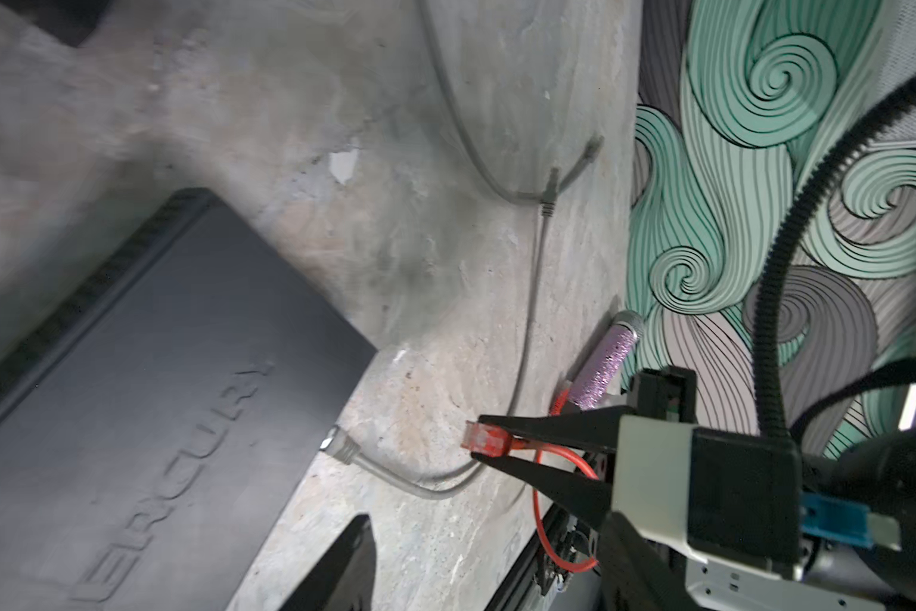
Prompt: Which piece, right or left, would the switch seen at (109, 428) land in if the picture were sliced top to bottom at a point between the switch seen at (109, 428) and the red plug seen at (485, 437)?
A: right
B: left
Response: B: left

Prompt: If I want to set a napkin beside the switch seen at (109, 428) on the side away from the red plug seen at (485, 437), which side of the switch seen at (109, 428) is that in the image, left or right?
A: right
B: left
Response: B: left

